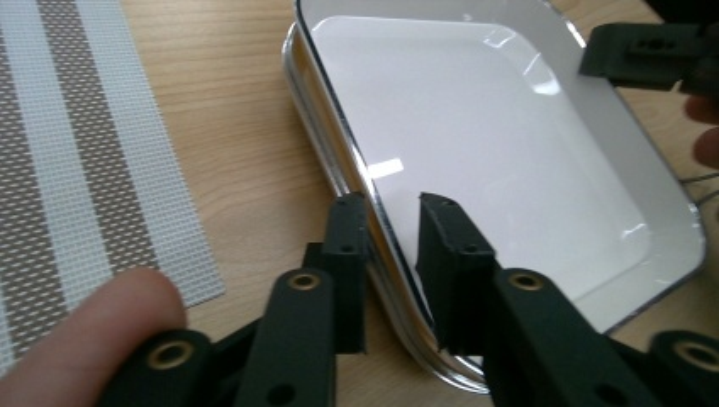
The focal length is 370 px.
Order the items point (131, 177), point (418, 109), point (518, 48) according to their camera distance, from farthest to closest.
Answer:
1. point (518, 48)
2. point (418, 109)
3. point (131, 177)

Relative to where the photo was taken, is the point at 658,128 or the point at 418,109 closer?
the point at 418,109

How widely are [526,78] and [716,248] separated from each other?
15.7cm

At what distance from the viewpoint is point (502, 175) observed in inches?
6.56

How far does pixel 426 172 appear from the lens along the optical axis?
15.0cm

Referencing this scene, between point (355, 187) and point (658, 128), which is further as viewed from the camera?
point (658, 128)

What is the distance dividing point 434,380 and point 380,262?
54 mm

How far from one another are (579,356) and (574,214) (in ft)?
0.458

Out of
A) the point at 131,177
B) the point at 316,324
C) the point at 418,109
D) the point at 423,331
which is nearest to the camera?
the point at 316,324

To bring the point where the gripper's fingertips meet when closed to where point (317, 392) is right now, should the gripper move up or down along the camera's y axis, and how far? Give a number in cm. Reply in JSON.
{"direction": "down", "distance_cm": 1.7}

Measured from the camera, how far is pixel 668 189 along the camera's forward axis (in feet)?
0.575

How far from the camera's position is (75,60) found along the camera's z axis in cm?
12.6

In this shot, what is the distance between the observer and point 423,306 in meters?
0.088

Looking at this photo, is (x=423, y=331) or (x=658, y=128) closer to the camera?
(x=423, y=331)

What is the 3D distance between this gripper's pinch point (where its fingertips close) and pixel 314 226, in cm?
3.1

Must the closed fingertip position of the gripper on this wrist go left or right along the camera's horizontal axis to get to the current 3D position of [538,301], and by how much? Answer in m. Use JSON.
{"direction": "right", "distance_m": 0.021}

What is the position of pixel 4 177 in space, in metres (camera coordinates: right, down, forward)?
(-0.100, -0.007, 0.102)

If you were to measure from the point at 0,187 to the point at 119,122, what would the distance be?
36 mm

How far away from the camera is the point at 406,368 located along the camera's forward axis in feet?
0.395

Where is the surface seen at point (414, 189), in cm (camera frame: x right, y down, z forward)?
(2.1, -0.6, 14.2)

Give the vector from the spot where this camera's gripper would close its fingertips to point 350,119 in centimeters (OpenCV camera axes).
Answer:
(-1.3, -4.0, 3.0)

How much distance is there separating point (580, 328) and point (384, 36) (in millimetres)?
154

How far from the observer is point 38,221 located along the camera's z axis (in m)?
0.101

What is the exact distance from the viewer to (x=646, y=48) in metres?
0.164

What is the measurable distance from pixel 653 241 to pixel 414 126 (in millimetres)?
132

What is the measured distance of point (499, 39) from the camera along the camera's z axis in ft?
0.660

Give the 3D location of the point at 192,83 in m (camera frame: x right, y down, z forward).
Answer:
(-0.063, -0.045, 0.139)
